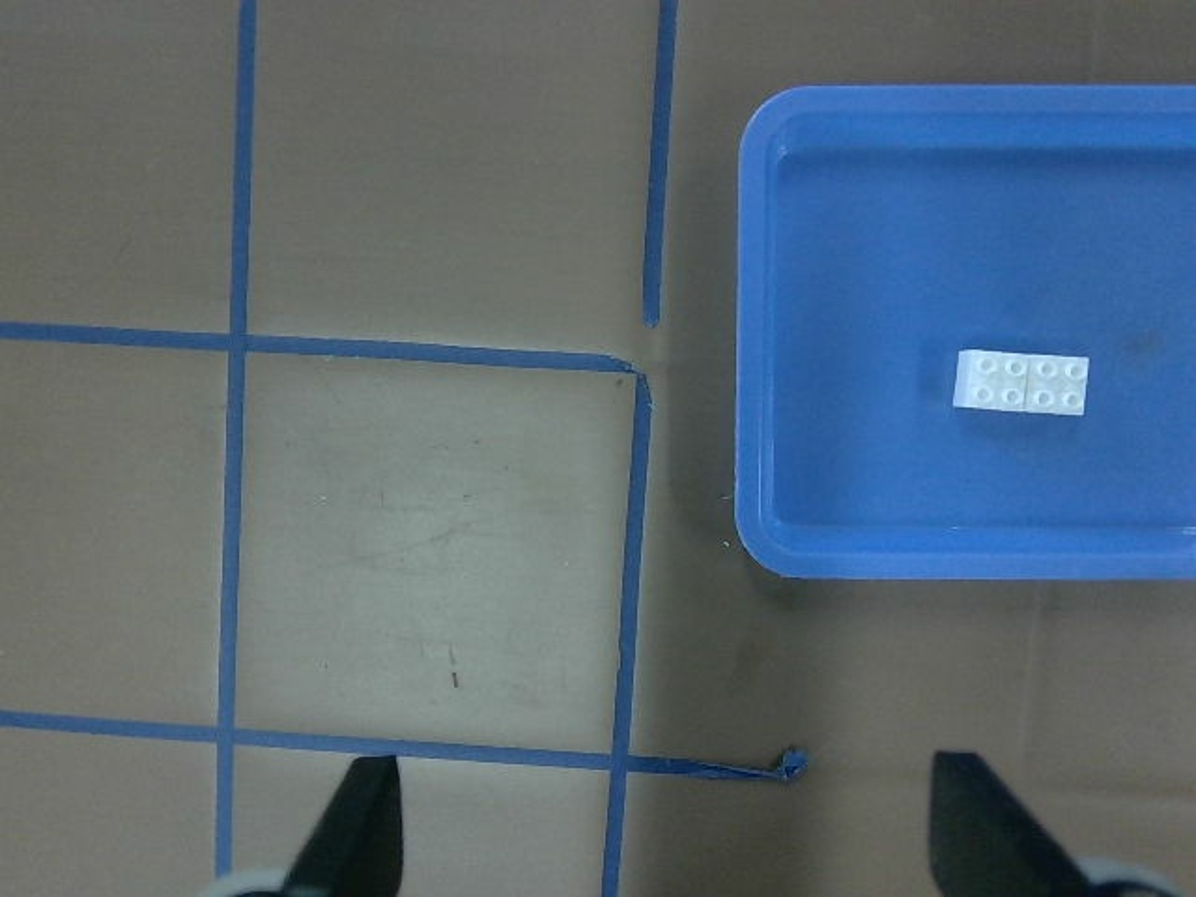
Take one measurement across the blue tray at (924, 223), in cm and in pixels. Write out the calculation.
Physical size ≈ 26.2 cm
Opposite edges: (966, 88), (966, 576)
Size in the image = 576 − 88 = 488 px
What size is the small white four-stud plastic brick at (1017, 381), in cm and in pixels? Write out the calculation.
Physical size ≈ 6.9 cm
Opposite edges: (957, 377), (1084, 387)
Size in the image = √((1084 − 957)² + (387 − 377)²) = 127 px
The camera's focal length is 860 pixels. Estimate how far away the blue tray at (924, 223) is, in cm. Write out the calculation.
Distance from the camera = focal length × physical size / size in the image = 860 × 26.2 / 488 = 46.2 cm
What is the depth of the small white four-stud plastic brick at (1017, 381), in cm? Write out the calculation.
Distance from the camera = focal length × physical size / size in the image = 860 × 6.9 / 127 = 46.7 cm
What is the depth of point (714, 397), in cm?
50.5
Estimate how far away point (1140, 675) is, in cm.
51.0
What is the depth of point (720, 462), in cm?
50.8
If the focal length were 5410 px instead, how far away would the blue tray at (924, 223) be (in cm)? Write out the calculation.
Distance from the camera = focal length × physical size / size in the image = 5410 × 26.2 / 488 = 290.5 cm
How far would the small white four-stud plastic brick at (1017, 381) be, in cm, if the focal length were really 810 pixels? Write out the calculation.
Distance from the camera = focal length × physical size / size in the image = 810 × 6.9 / 127 = 44.0 cm
